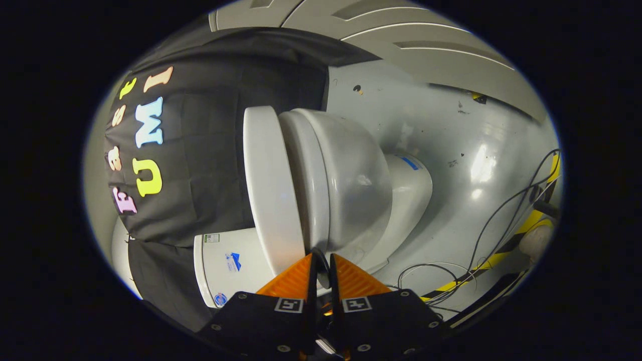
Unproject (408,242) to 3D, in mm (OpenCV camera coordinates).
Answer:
(267, 207, 456)

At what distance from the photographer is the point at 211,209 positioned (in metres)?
0.974

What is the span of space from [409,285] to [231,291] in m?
0.568

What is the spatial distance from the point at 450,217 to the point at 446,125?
0.282 meters

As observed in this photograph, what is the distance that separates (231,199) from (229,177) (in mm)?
185

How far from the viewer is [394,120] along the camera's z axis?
46.3cm

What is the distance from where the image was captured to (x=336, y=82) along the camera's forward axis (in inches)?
26.57

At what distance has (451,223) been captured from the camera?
0.334 metres

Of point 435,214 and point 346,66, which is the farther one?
point 346,66

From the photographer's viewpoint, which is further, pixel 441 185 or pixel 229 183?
pixel 229 183

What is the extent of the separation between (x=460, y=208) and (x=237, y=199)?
121.7cm

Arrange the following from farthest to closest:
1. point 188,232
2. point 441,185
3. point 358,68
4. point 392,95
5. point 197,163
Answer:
point 188,232
point 197,163
point 358,68
point 392,95
point 441,185

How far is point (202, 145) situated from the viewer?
778mm

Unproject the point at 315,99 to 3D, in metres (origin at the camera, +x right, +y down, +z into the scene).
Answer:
(-0.071, -0.667, 0.947)

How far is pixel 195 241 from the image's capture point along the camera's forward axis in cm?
42.1

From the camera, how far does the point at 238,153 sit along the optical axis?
91.4 centimetres

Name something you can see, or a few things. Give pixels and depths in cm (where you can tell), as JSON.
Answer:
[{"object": "yellow-black striped strip", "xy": [506, 250]}, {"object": "glossy grey floor", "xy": [451, 125], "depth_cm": 30.6}, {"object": "rounded bowl", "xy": [351, 185]}, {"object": "toilet lid", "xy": [271, 190]}, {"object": "tank", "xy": [225, 265], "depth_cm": 38.4}]

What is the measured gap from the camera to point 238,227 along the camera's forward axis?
112.2 cm
